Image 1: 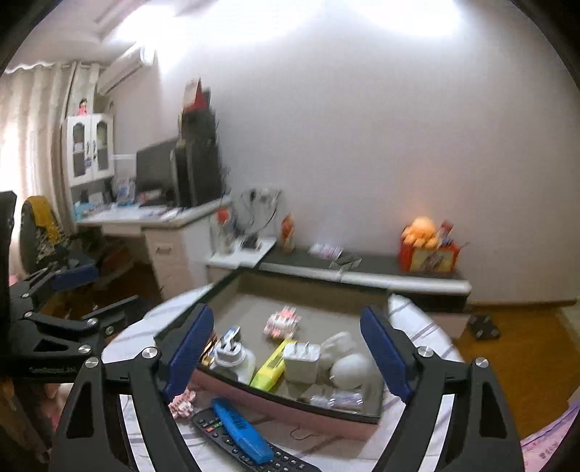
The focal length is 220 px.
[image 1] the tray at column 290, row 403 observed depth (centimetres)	17.0
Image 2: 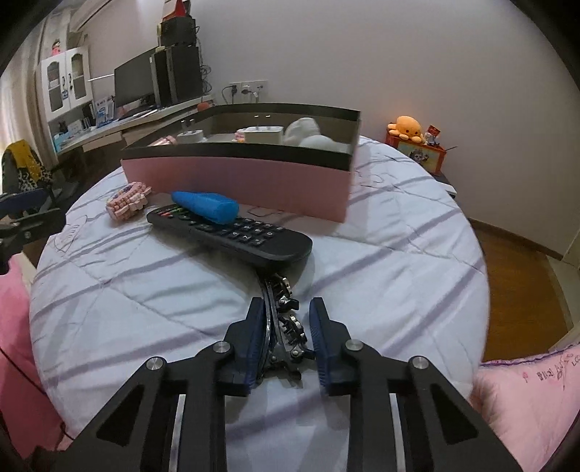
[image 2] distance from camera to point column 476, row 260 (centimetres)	14.4
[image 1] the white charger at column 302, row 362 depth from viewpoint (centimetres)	22.4
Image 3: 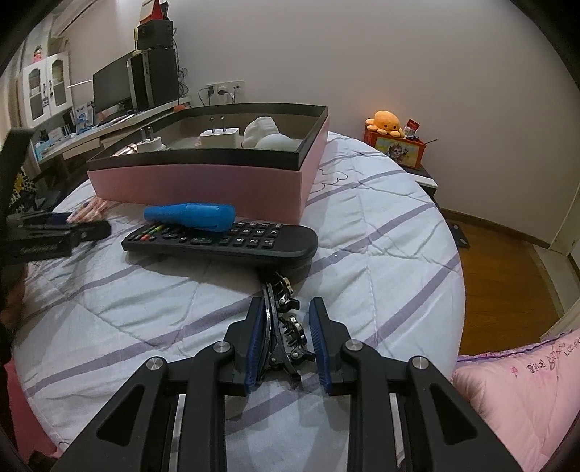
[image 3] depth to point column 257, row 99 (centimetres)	110.7
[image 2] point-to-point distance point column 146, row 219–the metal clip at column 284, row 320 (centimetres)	17.2
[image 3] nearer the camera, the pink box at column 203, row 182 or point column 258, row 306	point column 258, row 306
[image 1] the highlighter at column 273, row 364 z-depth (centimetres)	25.4
